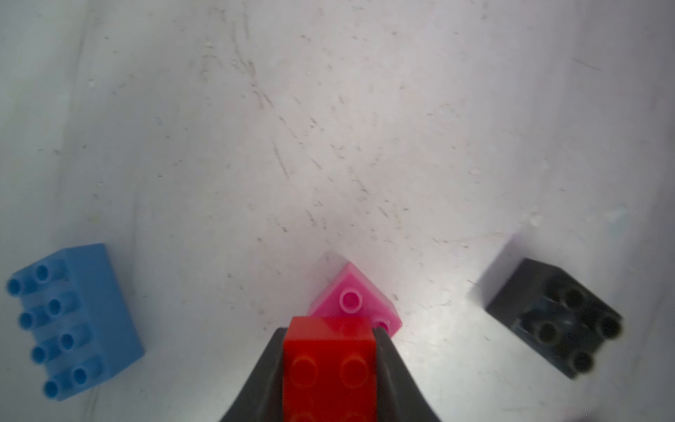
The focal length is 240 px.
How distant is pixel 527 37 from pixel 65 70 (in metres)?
0.25

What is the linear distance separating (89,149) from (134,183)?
0.109ft

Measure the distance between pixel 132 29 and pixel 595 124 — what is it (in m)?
0.24

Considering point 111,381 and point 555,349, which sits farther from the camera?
point 111,381

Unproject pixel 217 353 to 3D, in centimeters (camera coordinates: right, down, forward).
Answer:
(-6.2, 7.4, 12.8)

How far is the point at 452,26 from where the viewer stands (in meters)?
0.12

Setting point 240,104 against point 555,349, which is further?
point 240,104

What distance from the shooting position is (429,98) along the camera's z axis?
11.9 centimetres

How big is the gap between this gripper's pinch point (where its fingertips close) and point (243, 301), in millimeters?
57

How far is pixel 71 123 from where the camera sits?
0.443 feet

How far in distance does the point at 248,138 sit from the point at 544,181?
15.1 centimetres

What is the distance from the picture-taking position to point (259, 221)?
0.13 metres

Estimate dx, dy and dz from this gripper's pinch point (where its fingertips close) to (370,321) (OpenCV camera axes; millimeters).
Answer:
(16, -7, 1)

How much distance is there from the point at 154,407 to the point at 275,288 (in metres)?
0.09

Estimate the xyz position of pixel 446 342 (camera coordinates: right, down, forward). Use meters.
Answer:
(0.057, 0.063, 0.118)

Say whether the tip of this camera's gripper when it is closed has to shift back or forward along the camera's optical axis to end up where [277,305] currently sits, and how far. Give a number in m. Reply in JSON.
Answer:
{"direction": "forward", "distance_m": 0.030}

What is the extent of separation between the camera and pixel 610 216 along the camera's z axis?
11.3 centimetres

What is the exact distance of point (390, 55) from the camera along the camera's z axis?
121 millimetres

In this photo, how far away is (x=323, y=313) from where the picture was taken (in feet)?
0.32

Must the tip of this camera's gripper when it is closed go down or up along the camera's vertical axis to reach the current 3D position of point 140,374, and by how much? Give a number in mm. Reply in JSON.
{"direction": "down", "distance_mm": 36}

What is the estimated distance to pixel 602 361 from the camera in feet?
0.37

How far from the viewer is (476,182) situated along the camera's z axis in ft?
0.39

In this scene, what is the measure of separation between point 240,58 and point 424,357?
0.571 feet

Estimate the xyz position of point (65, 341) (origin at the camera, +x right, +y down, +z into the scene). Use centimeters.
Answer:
(-12.6, 5.9, 11.1)
